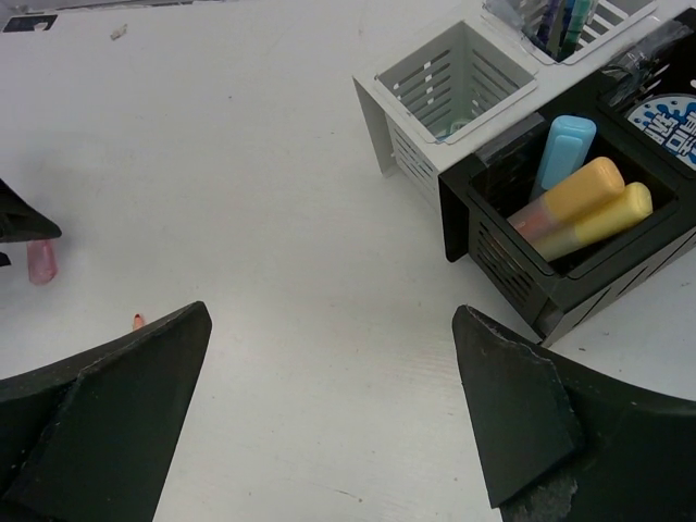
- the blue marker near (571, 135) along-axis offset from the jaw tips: 127 mm
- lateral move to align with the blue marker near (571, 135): 131 mm right
